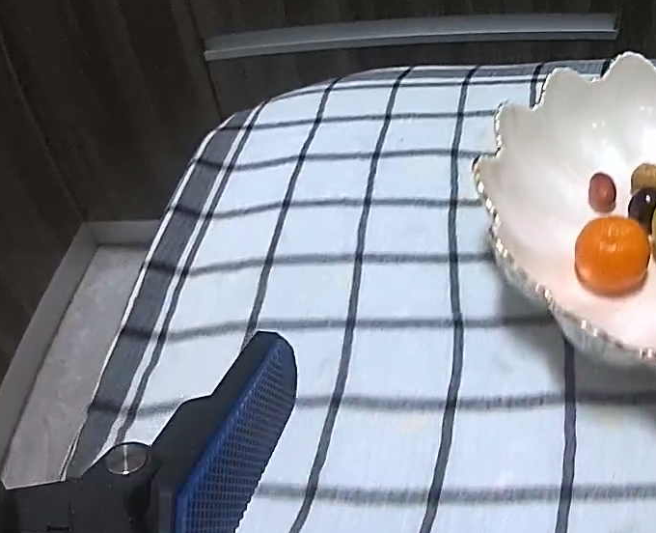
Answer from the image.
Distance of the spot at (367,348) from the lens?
It's about 33.5 centimeters away.
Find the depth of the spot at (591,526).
I'd say 23.5 centimeters.
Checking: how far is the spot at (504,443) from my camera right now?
Approximately 27.8 centimeters.
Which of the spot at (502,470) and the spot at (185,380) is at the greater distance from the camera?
I'd go with the spot at (185,380).
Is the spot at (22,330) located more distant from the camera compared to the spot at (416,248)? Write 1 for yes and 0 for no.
1
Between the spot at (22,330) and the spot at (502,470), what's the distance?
Best guess: 93.8 centimeters.
